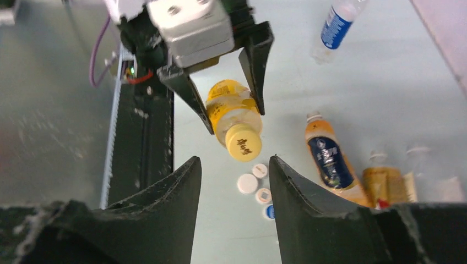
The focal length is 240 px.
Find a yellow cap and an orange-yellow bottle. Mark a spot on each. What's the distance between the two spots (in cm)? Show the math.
Yellow cap: at (244, 144), depth ~ 20.2 cm
Orange-yellow bottle: at (341, 182), depth ~ 42.1 cm
Gap in the image plane ~ 19.8 cm
Depth gap = 42.1 - 20.2 = 21.9 cm
Distance = sqrt(gap in the image plane**2 + depth gap**2) = sqrt(19.8**2 + 21.9**2) = 29.5 cm
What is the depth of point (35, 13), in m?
0.64
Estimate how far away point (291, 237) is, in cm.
8.5
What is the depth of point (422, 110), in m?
0.55
